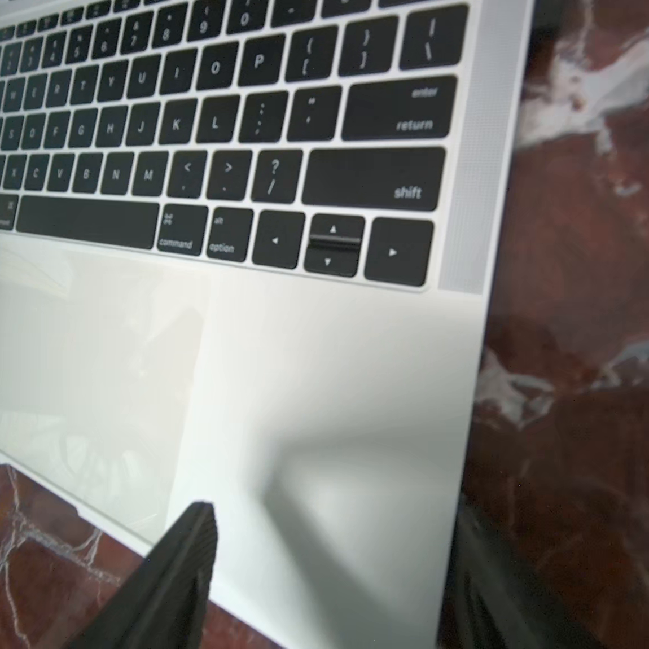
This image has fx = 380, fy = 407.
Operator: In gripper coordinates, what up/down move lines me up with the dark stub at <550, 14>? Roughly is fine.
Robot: Up 11 centimeters
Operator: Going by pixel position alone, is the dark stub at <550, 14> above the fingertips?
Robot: Yes
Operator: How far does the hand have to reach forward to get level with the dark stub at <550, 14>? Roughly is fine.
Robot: Roughly 5 centimeters
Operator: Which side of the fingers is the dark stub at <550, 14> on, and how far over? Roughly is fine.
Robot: Right 5 centimeters
